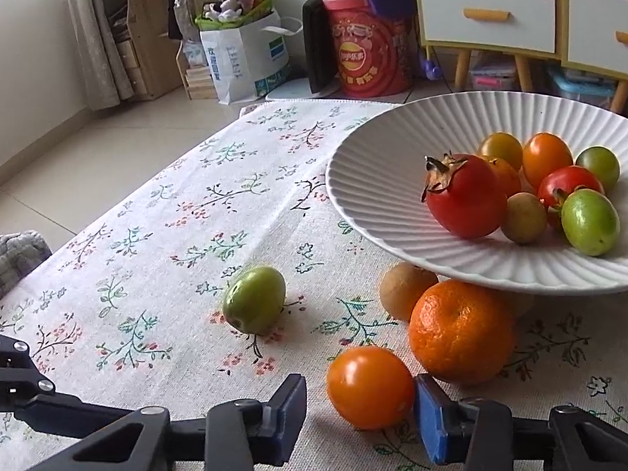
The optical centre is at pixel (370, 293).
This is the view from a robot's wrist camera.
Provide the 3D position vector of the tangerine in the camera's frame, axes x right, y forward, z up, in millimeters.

36, 142, -16

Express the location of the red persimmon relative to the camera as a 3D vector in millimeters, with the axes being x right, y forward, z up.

44, 173, 34

